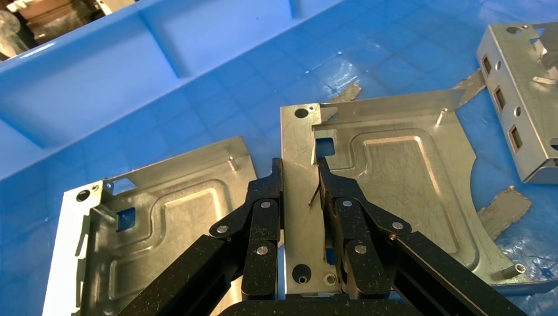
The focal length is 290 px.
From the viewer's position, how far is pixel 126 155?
11.04 inches

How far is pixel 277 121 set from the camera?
0.269 meters

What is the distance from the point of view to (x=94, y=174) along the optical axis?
274mm

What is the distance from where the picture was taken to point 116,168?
10.74 inches
